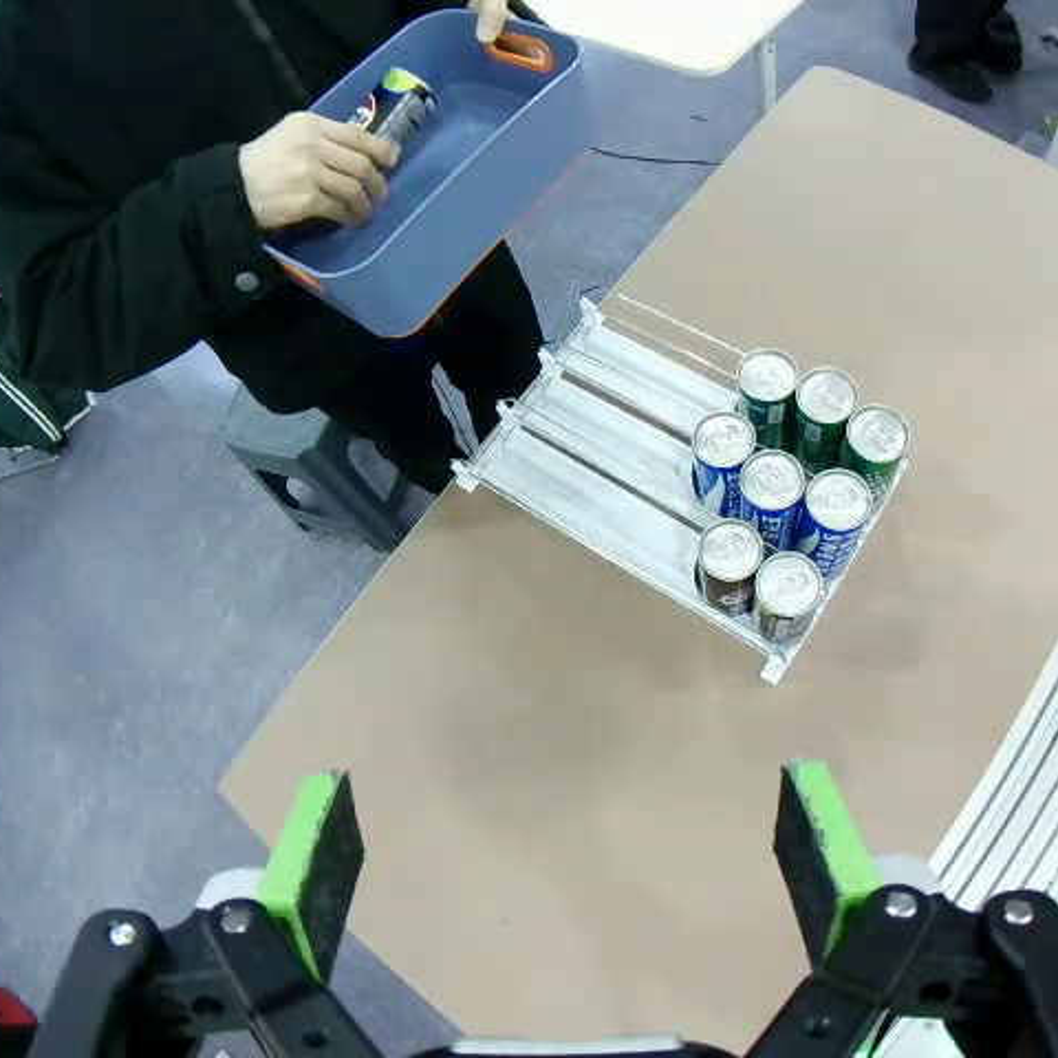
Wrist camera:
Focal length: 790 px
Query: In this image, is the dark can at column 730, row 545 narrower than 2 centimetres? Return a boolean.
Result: False
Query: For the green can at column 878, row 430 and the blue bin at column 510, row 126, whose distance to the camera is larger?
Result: green can
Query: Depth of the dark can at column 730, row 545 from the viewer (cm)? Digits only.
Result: 61.3
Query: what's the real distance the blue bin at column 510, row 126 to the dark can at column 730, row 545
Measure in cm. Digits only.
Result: 36.0
